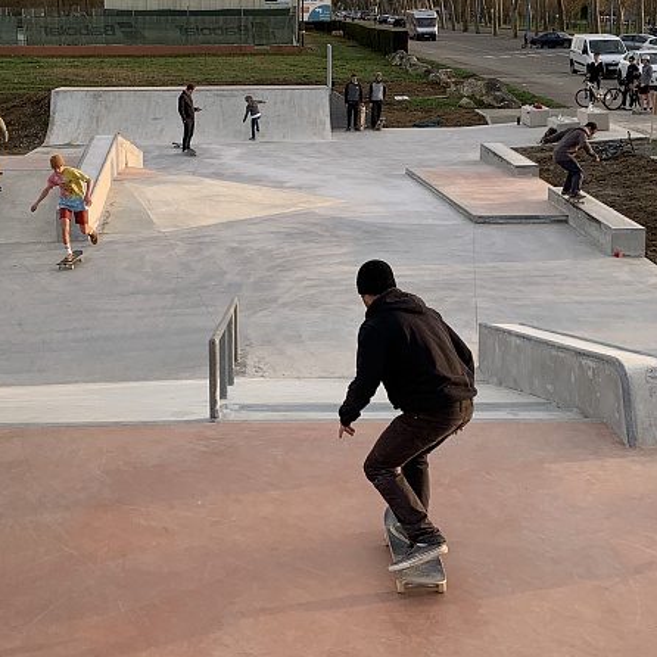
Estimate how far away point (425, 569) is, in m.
4.09
